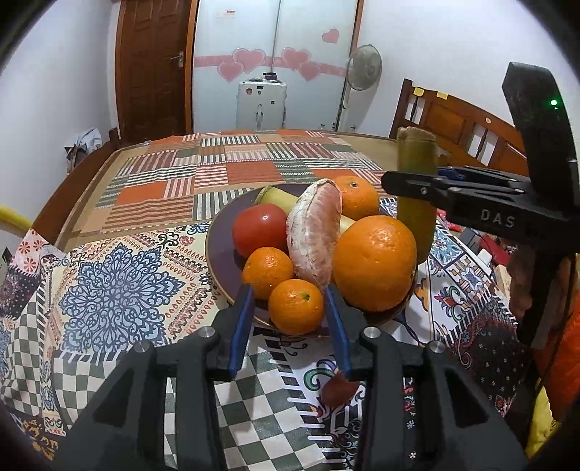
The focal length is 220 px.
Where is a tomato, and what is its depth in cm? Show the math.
Position in the image: (260, 226)
Opposite edges: (232, 233), (285, 226)
Size in the image = √((285 − 232)² + (233 − 226)²) = 53 px
Real size ≈ 4.2 cm
Depth = focal length × real size ÷ size in the image = 220 × 4.2 ÷ 53 = 17.4 cm
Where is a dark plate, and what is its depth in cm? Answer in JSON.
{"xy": [224, 262], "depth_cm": 17.1}
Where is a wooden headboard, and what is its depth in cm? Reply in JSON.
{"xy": [460, 134], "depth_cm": 95.4}
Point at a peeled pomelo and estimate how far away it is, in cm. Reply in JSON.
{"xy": [313, 223], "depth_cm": 15.9}
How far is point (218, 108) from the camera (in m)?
1.664
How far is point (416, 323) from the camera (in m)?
0.160
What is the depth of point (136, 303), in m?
0.148
